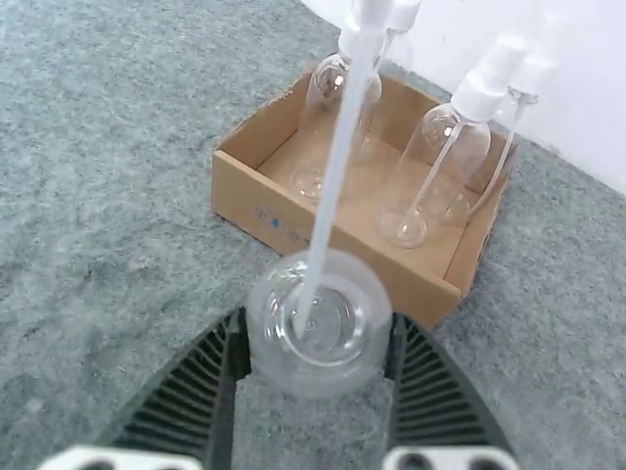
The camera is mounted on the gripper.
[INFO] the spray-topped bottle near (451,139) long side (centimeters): 14.3
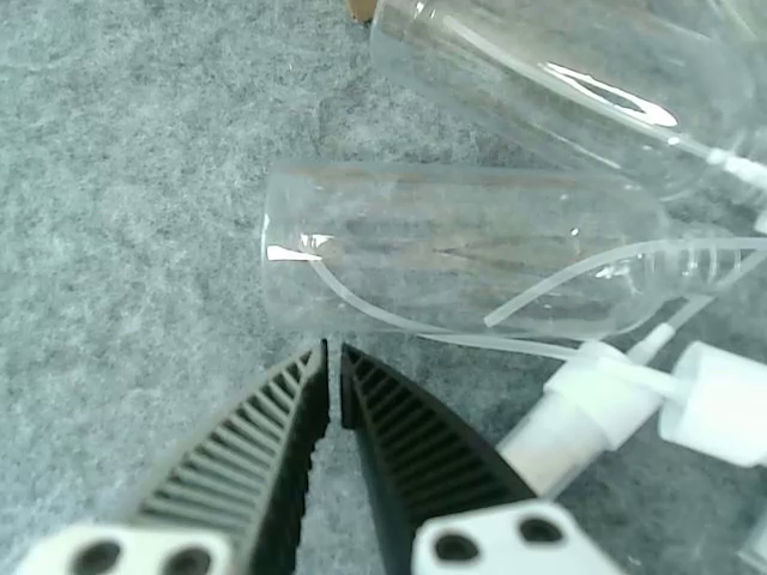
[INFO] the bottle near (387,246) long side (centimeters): 13.0
